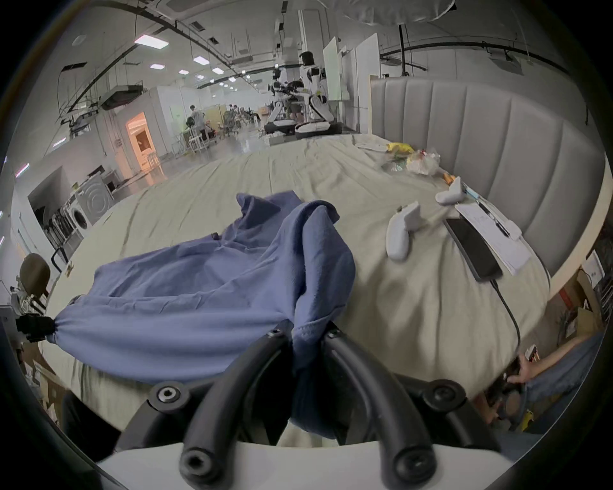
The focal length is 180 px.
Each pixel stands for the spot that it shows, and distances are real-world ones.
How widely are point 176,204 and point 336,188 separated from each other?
0.518 metres

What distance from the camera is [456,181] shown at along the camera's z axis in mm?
355

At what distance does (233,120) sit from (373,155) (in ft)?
21.426

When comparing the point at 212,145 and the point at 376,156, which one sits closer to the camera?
the point at 376,156

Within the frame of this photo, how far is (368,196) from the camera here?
0.398 meters

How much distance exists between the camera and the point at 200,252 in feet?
0.938

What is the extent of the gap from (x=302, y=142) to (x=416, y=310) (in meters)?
0.931

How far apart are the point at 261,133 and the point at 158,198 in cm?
469.3

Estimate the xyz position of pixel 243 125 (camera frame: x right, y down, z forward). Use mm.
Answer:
(-2191, -4153, 5178)

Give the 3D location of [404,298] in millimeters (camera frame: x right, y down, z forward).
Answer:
(130, 71, 214)

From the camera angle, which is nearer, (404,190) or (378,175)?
(404,190)

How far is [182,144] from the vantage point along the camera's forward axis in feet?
15.975

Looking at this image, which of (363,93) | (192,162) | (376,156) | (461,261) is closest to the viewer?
(461,261)

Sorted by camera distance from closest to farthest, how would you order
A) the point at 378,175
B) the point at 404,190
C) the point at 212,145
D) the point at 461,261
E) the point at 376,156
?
the point at 461,261 < the point at 404,190 < the point at 378,175 < the point at 376,156 < the point at 212,145

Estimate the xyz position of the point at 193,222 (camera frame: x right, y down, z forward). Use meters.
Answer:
(-0.287, -0.058, 0.402)

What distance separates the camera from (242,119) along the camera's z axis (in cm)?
503.0

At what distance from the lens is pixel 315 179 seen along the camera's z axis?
48.6cm

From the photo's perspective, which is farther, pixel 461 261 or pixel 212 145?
pixel 212 145

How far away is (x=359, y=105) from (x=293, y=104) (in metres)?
1.402

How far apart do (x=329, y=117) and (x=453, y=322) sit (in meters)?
3.016

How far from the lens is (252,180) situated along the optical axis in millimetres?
539

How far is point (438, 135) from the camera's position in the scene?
1.501 ft

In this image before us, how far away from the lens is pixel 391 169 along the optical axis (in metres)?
0.500
